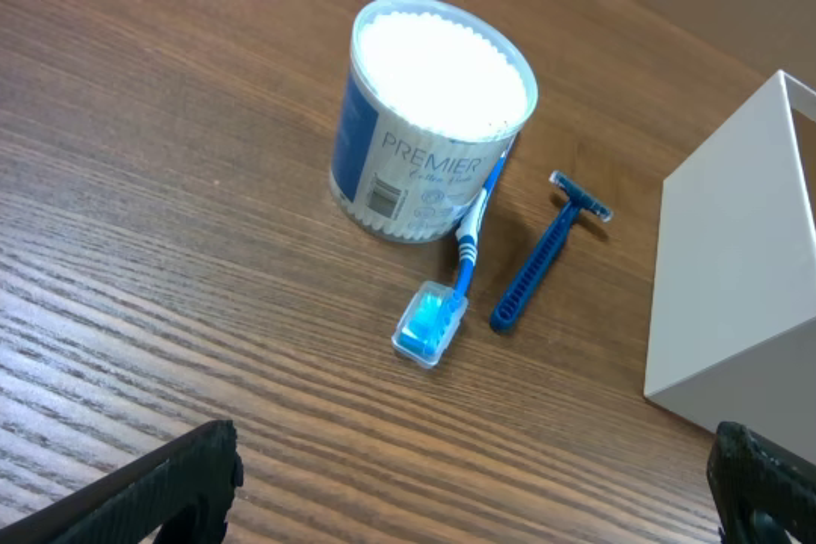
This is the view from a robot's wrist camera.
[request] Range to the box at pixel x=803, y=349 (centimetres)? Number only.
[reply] 18.9
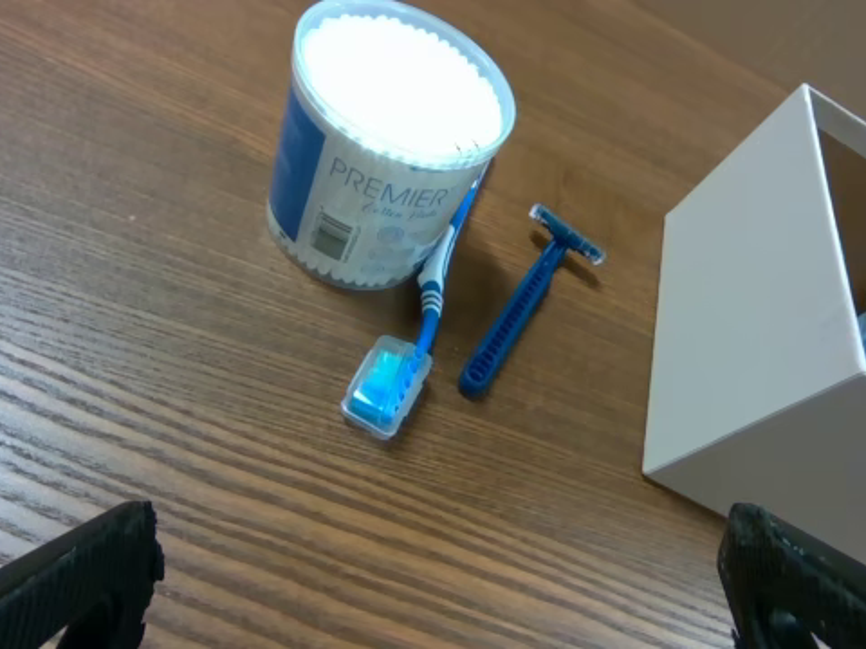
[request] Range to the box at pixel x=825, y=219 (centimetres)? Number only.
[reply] 21.9
